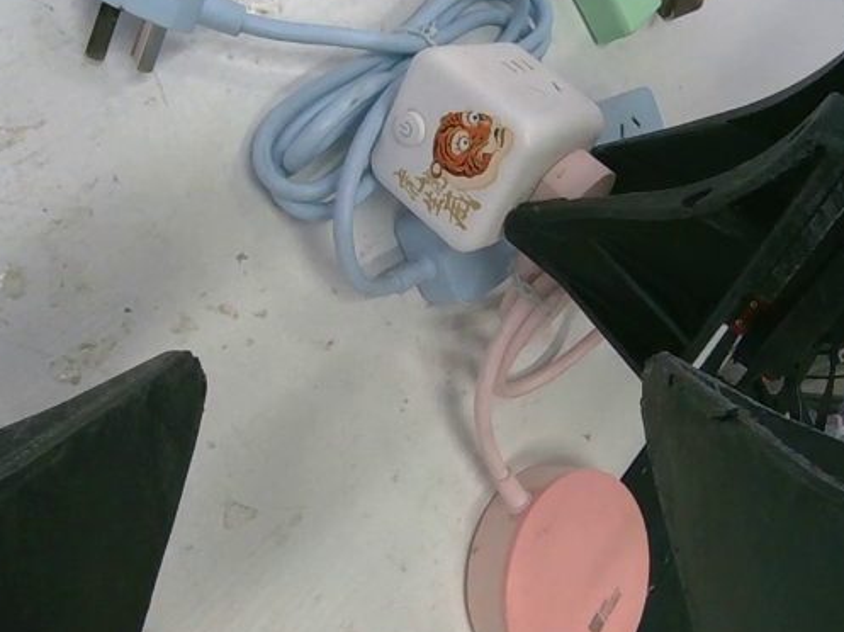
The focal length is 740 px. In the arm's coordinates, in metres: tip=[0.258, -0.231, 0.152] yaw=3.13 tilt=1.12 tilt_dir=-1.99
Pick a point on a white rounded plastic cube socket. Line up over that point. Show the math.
White rounded plastic cube socket: pixel (491, 119)
Spot straight below the gripper: (177, 353)
Offset right in the picture ≈ 0.071 m
Offset up in the picture ≈ 0.079 m
Picture right, in the arm's axes = (cos(yaw), sin(yaw)) = (cos(3.13), sin(3.13)) = (-1.000, 0.012)
Picture up, in the arm's axes = (-sin(yaw), cos(yaw)) = (-0.012, -1.000)
Move = offset right × picture right + offset up × picture up = 0.071 × (-1.000, 0.012) + 0.079 × (-0.012, -1.000) = (-0.072, -0.078) m
Target = tip + move = (0.258, -0.231) + (-0.072, -0.078) = (0.186, -0.309) m
Distance to move = √((-0.072)² + (-0.078)²) = 0.106 m
Already lined up (within 0.02 m)? 0.106 ≥ 0.02, so no
